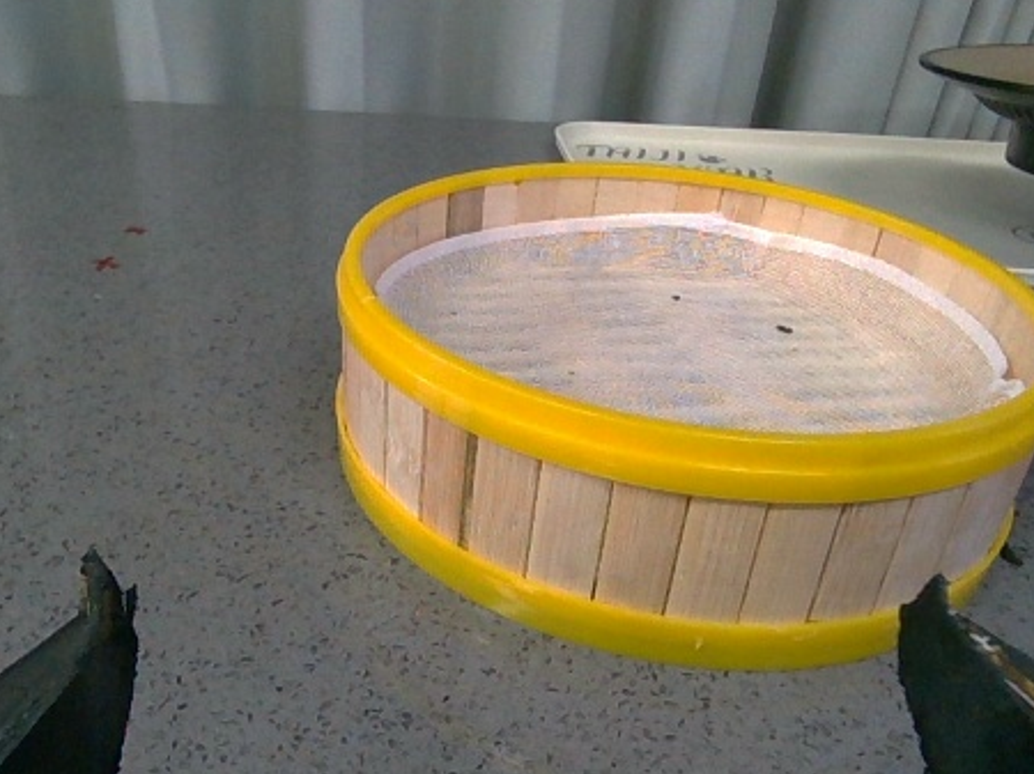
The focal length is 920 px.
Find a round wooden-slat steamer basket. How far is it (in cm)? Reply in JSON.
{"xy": [665, 538], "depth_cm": 21.3}
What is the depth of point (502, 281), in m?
0.363
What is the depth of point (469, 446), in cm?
22.7
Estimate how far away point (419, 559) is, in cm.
25.7
